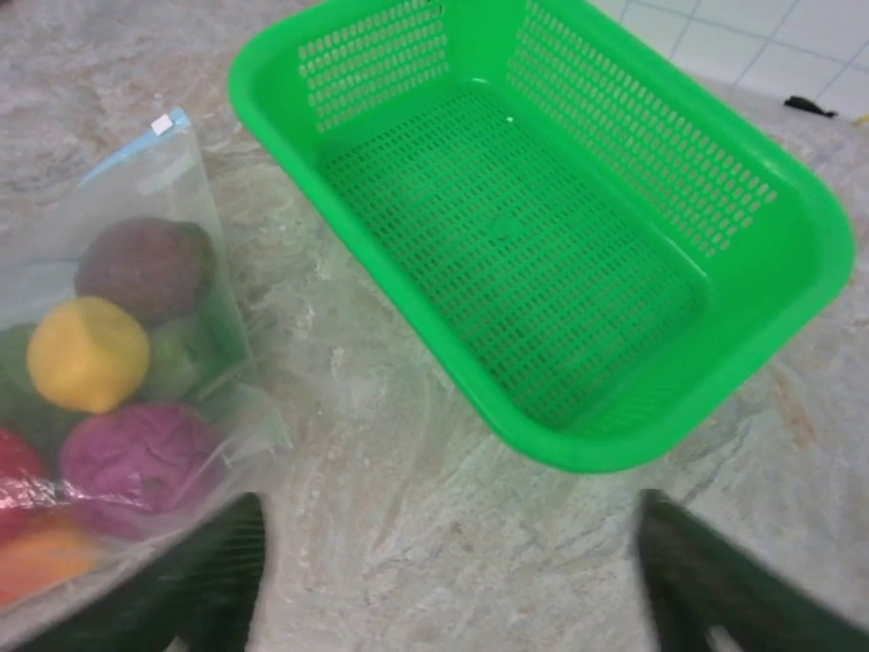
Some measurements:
Along the tool axis, the bag @ x=124, y=353 sits beyond the tool tip by 0.182 metres.
Measured sideways from the fingers, the position of the bag @ x=124, y=353 is 0.178 metres to the left.
